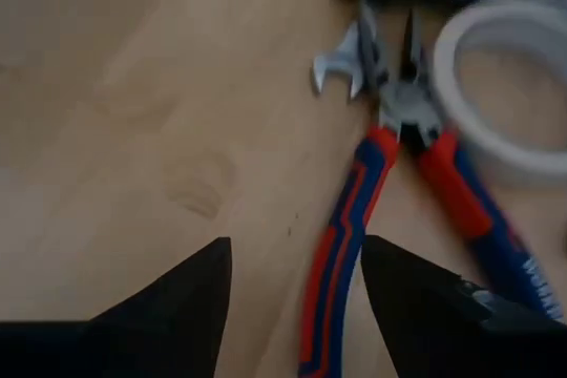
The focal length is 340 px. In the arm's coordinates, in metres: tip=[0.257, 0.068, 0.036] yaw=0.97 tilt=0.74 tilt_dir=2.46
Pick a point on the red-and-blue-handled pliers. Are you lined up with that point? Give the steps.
Red-and-blue-handled pliers: at (410, 125)
Spot straight below the gripper: (280, 273)
Error right in the image: about 0.064 m
Error up in the image: about 0.068 m
Image right, in the arm's axes = (cos(yaw), sin(yaw)) = (cos(0.97), sin(0.97)) = (0.565, 0.825)
Image up, in the arm's axes = (-sin(yaw), cos(yaw)) = (-0.825, 0.565)
Move = error right * image right + error up * image up = 0.064 * (0.565, 0.825) + 0.068 * (-0.825, 0.565) = (-0.020, 0.091) m
Target = tip + move = (0.257, 0.068) + (-0.020, 0.091) = (0.237, 0.159) m
Distance to move = sqrt((-0.020)^2 + 0.091^2) = 0.093 m
Lined up (within 0.02 m)? 0.093 >= 0.02, so no
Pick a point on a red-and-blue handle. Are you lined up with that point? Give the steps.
Red-and-blue handle: at (509, 268)
Spot straight below the gripper: (280, 273)
Error right in the image: about 0.094 m
Error up in the image: about -0.001 m
Image right, in the arm's axes = (cos(yaw), sin(yaw)) = (cos(0.97), sin(0.97)) = (0.565, 0.825)
Image up, in the arm's axes = (-sin(yaw), cos(yaw)) = (-0.825, 0.565)
Move = error right * image right + error up * image up = 0.094 * (0.565, 0.825) + (-0.001) * (-0.825, 0.565) = (0.054, 0.077) m
Target = tip + move = (0.257, 0.068) + (0.054, 0.077) = (0.311, 0.145) m
Distance to move = sqrt(0.054^2 + 0.077^2) = 0.094 m
Lined up (within 0.02 m)? 0.094 >= 0.02, so no
